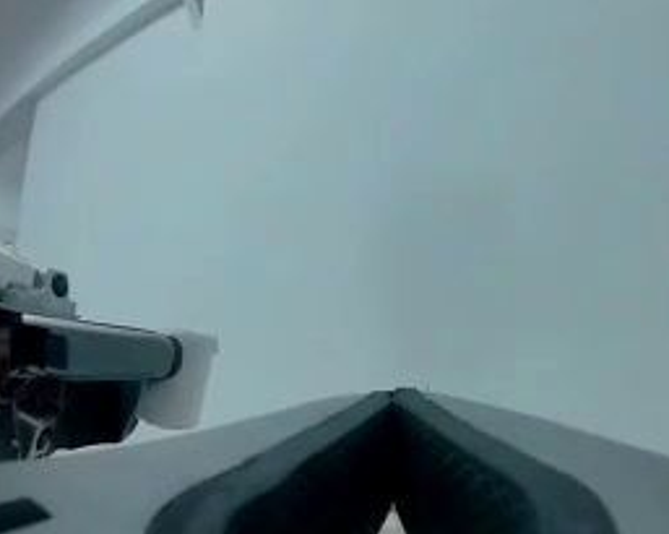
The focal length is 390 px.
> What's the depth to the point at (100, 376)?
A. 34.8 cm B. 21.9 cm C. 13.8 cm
B.
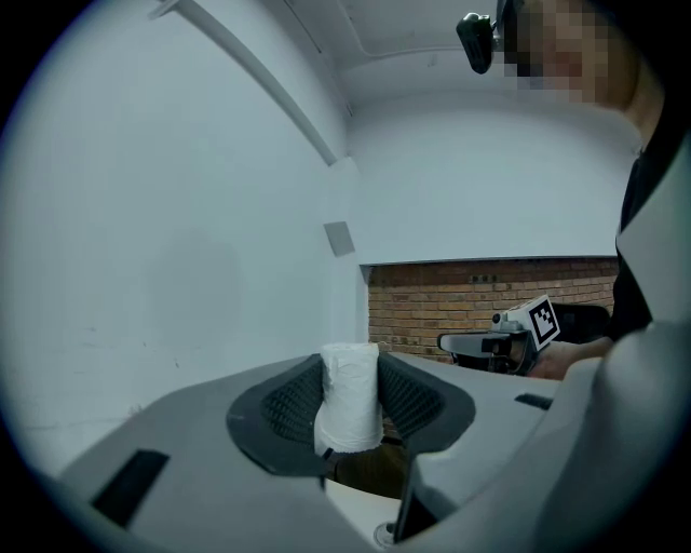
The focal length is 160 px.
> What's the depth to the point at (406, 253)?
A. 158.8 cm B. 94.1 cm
B.
